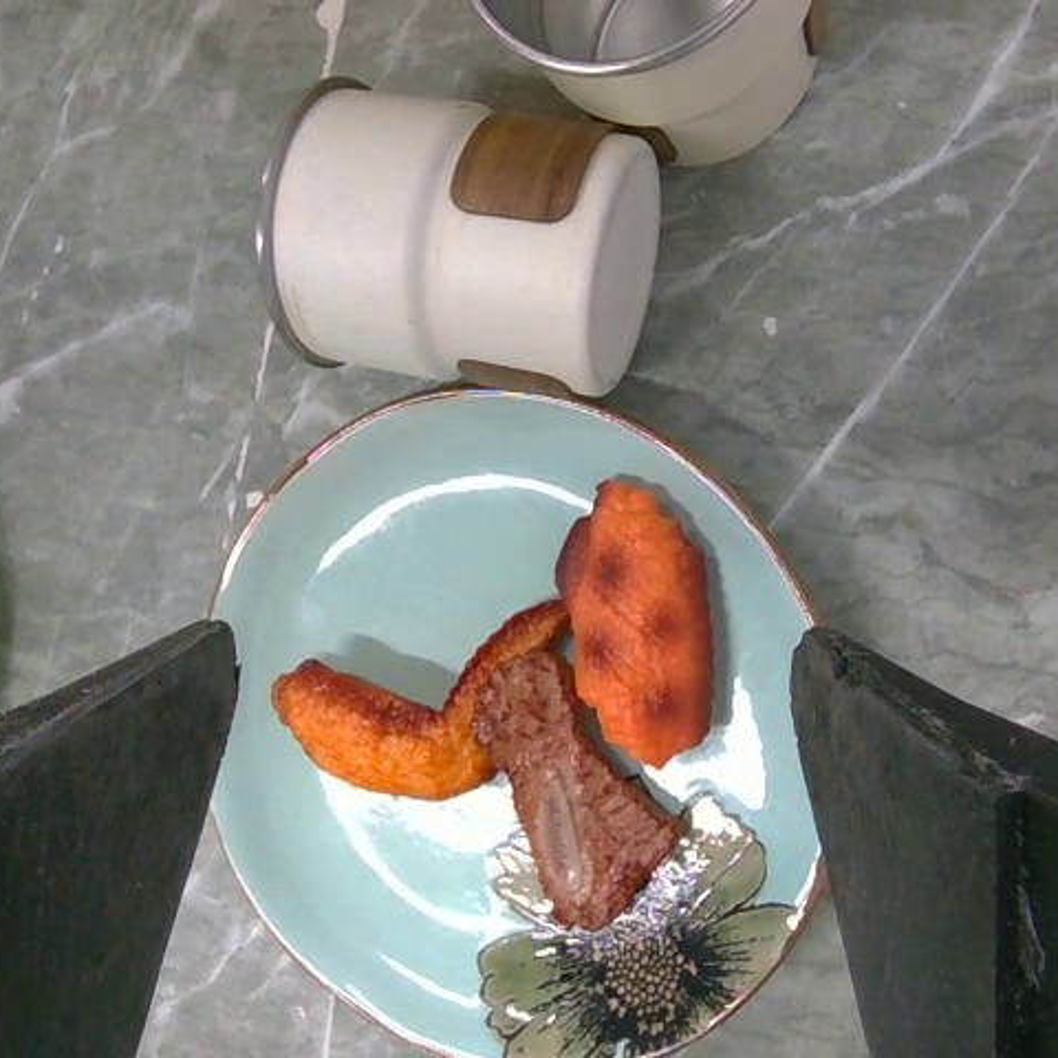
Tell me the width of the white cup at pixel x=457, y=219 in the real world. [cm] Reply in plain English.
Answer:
6.8 cm
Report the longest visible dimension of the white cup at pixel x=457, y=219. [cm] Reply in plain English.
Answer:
My estimate is 10.0 cm.
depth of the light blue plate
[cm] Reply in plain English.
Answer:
It's 29.4 cm away.
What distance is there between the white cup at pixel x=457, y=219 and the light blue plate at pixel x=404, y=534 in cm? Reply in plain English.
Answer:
Straight line: 10.6 cm.
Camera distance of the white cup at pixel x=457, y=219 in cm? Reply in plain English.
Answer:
Depth: 22.1 cm.
